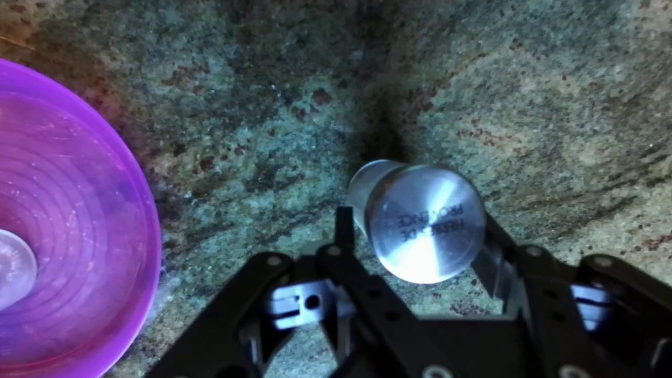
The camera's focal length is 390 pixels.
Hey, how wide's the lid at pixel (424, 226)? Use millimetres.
Best guess: 43 mm.
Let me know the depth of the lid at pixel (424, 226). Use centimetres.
Looks like 13.8 cm.
